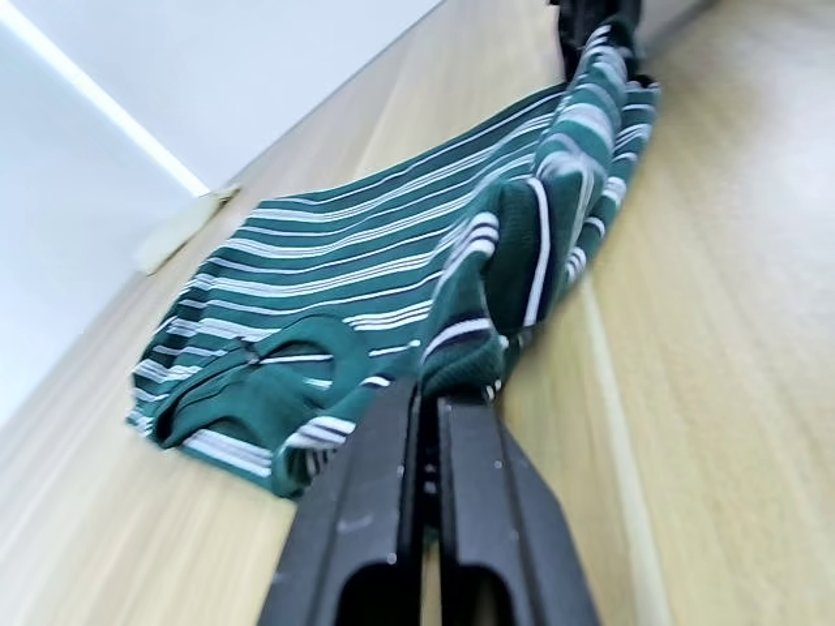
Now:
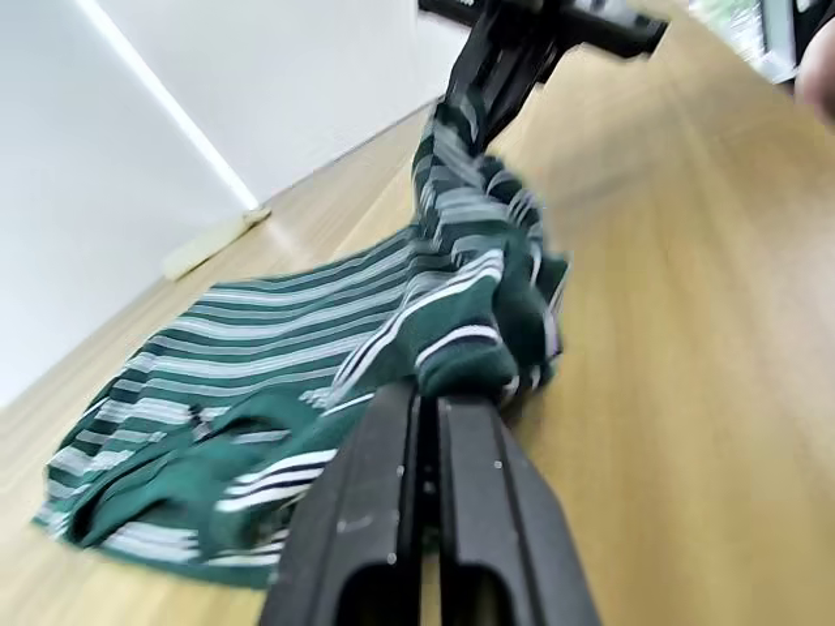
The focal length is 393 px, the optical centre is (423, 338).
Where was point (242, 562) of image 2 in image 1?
hidden
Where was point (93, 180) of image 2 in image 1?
[38, 180]
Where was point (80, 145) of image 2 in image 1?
[18, 144]
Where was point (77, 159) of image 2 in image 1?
[18, 159]
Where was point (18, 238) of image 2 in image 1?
out of view
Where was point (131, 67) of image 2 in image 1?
[57, 59]
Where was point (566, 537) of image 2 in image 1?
on the gripper
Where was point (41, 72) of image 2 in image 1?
out of view
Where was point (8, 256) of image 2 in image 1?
out of view
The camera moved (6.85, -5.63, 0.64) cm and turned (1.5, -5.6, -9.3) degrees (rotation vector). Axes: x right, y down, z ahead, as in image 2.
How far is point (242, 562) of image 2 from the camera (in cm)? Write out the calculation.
Same point in image 1: hidden, so can't triangulate
Depth by eye ≈ 13.3 cm
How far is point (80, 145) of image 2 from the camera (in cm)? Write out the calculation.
Same point in image 1: (18, 144)
Lens distortion: too large to triangulate
Depth by eye ≈ 70.2 cm
